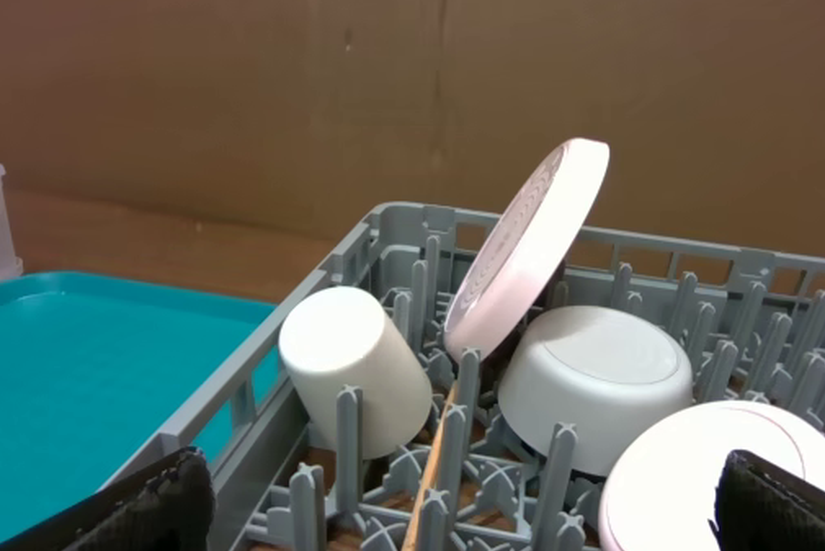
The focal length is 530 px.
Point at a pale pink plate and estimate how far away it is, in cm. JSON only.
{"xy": [541, 221], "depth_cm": 29.4}
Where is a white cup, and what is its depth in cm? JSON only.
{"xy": [342, 344], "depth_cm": 26.6}
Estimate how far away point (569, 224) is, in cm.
29.1
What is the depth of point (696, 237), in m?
0.58
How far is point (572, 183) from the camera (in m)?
0.30
